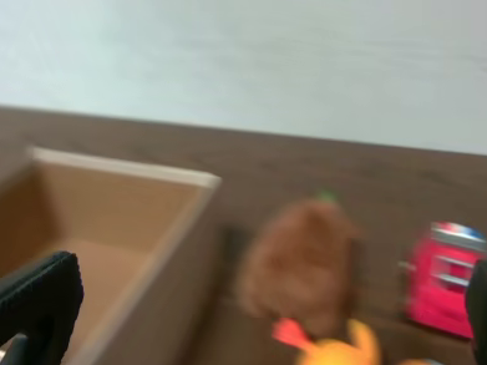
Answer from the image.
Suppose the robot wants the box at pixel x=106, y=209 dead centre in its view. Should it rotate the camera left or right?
left
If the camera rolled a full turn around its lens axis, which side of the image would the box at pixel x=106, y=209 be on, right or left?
left
